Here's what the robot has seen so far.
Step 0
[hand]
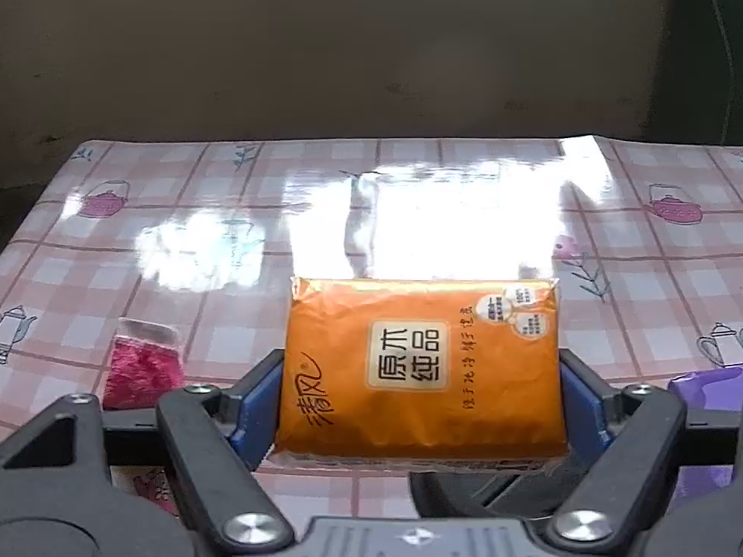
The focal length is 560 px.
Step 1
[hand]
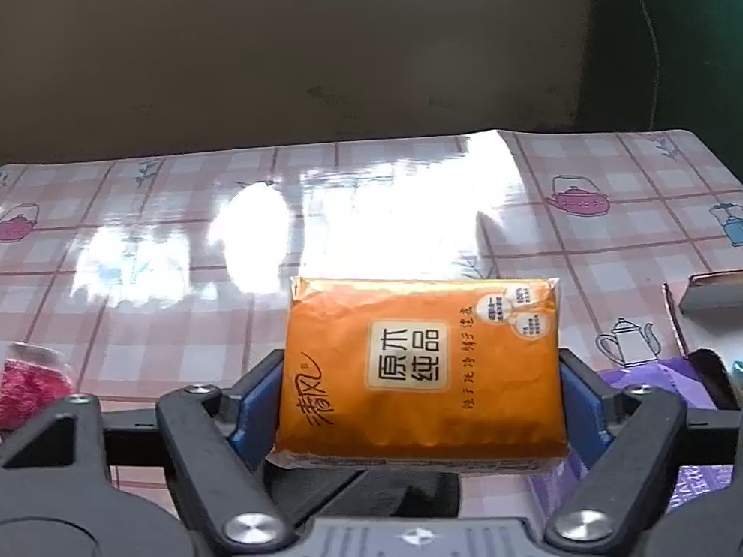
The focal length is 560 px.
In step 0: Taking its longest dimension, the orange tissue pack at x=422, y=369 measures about 65 mm.
